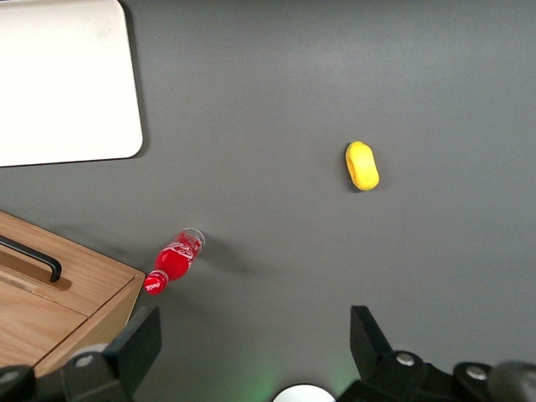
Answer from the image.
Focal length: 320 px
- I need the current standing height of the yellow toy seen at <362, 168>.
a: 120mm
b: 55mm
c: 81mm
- b: 55mm
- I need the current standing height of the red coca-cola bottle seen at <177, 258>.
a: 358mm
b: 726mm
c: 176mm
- c: 176mm
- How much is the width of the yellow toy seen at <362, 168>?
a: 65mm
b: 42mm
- b: 42mm
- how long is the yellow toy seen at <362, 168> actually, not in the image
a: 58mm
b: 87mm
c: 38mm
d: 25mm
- b: 87mm
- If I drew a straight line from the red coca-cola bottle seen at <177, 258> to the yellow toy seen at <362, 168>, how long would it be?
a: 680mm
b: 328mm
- b: 328mm
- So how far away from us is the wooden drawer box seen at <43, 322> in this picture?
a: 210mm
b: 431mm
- b: 431mm
